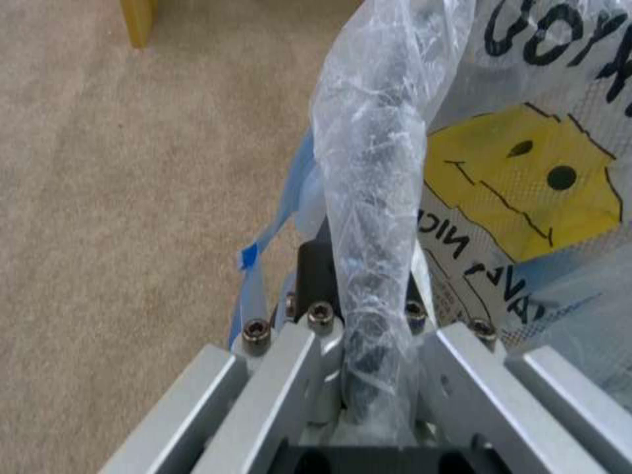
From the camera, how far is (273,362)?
0.08m

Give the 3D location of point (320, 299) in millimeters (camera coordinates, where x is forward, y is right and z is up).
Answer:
(110, 1, -16)

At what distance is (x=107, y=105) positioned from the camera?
1.962ft

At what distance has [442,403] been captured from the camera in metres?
0.09

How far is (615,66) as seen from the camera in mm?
148

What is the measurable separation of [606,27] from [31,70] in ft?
2.84

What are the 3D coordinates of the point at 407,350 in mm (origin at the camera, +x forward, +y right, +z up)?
(93, 26, -25)

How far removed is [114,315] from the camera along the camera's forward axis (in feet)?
1.32

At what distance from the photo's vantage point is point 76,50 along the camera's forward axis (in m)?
0.68

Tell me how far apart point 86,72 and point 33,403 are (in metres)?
0.51

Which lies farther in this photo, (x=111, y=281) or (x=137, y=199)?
(x=137, y=199)

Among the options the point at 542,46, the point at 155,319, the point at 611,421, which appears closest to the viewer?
the point at 611,421

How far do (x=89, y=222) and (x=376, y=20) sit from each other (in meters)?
0.51

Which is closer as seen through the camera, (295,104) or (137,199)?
(137,199)

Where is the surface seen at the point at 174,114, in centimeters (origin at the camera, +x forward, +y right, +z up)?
(60.2, -26.6, 17.0)

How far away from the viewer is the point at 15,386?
0.35 meters

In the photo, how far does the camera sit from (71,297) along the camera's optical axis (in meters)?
0.41

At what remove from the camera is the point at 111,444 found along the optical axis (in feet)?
1.11

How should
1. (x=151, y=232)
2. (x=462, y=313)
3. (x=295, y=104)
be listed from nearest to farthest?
1. (x=462, y=313)
2. (x=151, y=232)
3. (x=295, y=104)

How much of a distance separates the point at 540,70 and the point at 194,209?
45.4cm

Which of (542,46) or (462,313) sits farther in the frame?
(462,313)

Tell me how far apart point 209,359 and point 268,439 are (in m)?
0.03
